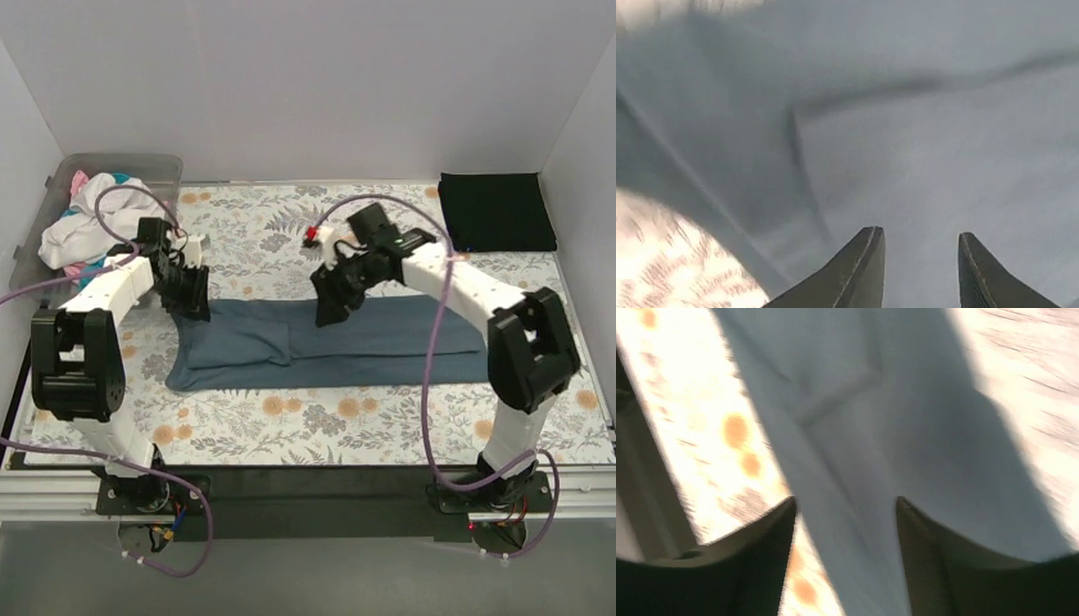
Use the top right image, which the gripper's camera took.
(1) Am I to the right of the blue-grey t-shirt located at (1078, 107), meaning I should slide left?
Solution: no
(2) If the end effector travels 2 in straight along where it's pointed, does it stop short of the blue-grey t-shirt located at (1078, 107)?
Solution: yes
